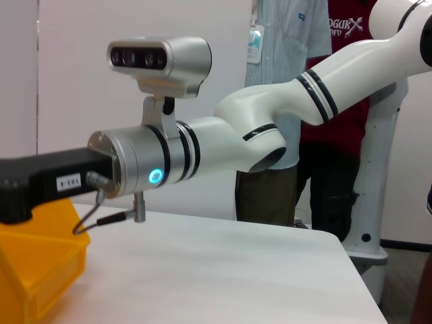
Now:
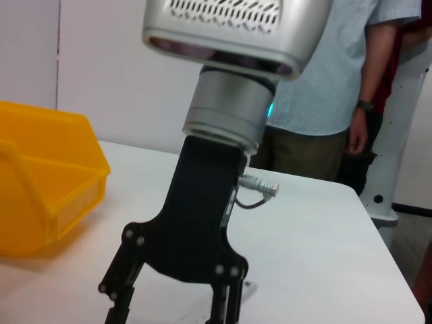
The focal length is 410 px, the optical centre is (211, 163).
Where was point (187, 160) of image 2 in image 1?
moved
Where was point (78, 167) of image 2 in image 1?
[58, 239]
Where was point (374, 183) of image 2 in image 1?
[360, 223]
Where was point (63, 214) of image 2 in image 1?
[43, 292]
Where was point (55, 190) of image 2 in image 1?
[34, 265]
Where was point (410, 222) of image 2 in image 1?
[401, 257]
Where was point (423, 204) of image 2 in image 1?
[411, 238]
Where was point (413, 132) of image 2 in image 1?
[393, 168]
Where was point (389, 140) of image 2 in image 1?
[370, 179]
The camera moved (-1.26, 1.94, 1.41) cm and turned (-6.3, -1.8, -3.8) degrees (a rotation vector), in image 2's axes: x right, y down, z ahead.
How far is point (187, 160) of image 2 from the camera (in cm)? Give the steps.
Same point in image 1: it moved, so can't triangulate
Depth by eye ~ 23.7 cm
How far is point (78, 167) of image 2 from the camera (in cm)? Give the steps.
Same point in image 1: (58, 239)
Lens distortion: small
With the camera's turn undone = (58, 239) rotated by (6.3, 1.8, 3.8) degrees = (71, 183)
Parallax in y = 183 - 167 = 16 px
Pixels from centre = 183 - 163 = 20 px
Depth = (focal length * move down - pixels from centre * move ahead) / parallax = (410 * 1.94 - 20 * 1.41) / 16 = (795.4 - 28.2) / 16 = 767.2 / 16 = 48.0 cm
